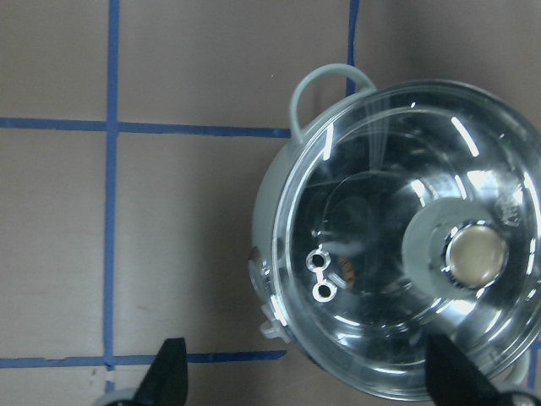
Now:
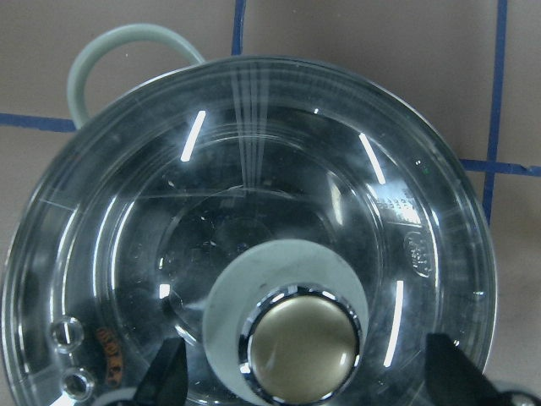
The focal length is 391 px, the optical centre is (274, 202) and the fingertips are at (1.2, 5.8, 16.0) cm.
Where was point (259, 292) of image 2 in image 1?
[438, 228]
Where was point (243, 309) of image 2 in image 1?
[431, 239]
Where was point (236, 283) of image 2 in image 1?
[422, 225]
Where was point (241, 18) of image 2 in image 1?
[353, 41]
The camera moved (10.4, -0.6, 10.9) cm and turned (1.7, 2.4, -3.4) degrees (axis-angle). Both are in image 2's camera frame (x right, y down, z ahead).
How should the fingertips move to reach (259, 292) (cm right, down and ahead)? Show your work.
Match in image 1: (438, 228)
Lens distortion: small
Corrected for the turn = (438, 228) rotated by (-1.7, -2.4, 3.4) degrees = (417, 248)
Disparity in x = 417 − 259 = 158 px
Pixels from centre = 417 − 274 = 143 px
Depth = (focal length × move right − pixels from centre × move ahead) / disparity = (391 × 10.4 − 143 × 10.9) / 158 = (4066.4 − 1558.7) / 158 = 2507.7 / 158 = 15.9 cm
Right of the camera = (x − centre x) × depth / focal length = (259 − 274) × 15.9 / 391 = -0.6 cm
Down from the camera = (y − centre y) × depth / focal length = (292 − 202) × 15.9 / 391 = 3.7 cm
From the fingertips = (right, down, depth) − fingertips = (-0.6, 3.7, 15.9) − (1.2, 5.8, 16.0) = (-1.8, -2.1, -0.1) cm
Would closing now pinch that exact spot? no
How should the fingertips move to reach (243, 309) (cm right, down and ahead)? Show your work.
Match in image 1: (431, 239)
Lens distortion: small
Corrected for the turn = (431, 239) rotated by (-1.7, -2.4, 3.4) degrees = (410, 259)
Disparity in x = 410 − 243 = 167 px
Pixels from centre = 410 − 274 = 136 px
Depth = (focal length × move right − pixels from centre × move ahead) / disparity = (391 × 10.4 − 136 × 10.9) / 167 = (4066.4 − 1482.4) / 167 = 2584 / 167 = 15.5 cm
Right of the camera = (x − centre x) × depth / focal length = (243 − 274) × 15.5 / 391 = -1.2 cm
Down from the camera = (y − centre y) × depth / focal length = (309 − 202) × 15.5 / 391 = 4.2 cm
From the fingertips = (right, down, depth) − fingertips = (-1.2, 4.2, 15.5) − (1.2, 5.8, 16.0) = (-2.4, -1.6, -0.5) cm
Would closing now pinch that exact spot? maybe
